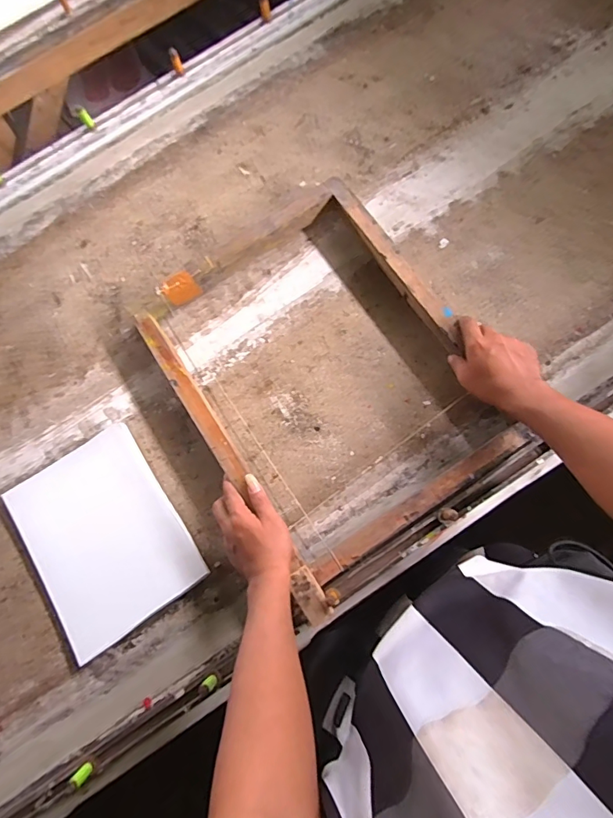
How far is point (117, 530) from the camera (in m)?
0.685
